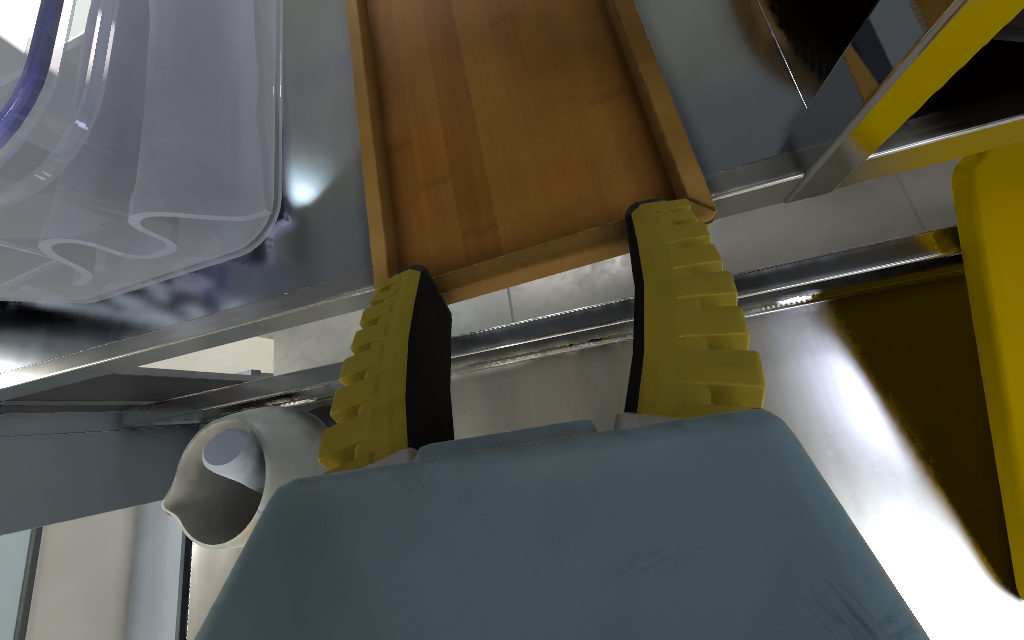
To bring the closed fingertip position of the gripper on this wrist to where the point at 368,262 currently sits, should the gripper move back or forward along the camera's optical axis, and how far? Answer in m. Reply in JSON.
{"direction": "forward", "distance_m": 0.042}

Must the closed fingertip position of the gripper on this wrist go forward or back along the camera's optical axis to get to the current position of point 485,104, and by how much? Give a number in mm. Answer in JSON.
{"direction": "forward", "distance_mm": 35}

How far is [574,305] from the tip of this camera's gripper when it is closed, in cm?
48.6

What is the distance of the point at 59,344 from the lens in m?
0.231

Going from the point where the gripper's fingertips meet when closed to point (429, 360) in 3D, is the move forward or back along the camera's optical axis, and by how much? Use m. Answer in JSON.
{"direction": "back", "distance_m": 0.028}

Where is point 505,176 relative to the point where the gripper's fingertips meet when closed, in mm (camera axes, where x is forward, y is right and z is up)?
(23, -10, 46)

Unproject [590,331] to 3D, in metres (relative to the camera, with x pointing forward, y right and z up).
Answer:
(0.361, 0.078, -0.011)

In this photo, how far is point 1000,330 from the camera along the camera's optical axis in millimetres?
274

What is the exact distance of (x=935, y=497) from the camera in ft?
1.098

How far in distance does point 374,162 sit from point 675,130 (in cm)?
13.1

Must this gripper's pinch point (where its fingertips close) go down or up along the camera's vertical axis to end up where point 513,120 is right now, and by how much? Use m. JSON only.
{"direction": "up", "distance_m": 0.074}

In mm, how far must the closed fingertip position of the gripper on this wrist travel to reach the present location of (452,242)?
44

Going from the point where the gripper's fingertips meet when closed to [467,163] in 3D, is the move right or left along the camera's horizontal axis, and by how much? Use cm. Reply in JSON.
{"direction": "left", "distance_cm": 2.7}

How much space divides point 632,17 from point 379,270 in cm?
15.0

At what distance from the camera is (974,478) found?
0.331 metres

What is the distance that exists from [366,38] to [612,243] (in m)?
0.182

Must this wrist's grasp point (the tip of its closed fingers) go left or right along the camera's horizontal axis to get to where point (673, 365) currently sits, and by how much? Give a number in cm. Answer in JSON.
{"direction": "right", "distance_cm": 2.4}

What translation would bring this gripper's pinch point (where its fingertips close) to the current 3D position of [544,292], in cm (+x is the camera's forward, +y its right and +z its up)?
(49.4, 5.0, 3.0)

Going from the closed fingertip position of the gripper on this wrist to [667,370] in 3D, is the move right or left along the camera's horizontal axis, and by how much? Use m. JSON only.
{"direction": "right", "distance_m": 0.022}

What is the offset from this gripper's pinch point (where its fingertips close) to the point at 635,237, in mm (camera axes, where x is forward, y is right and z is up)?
(-29, 31, 7)
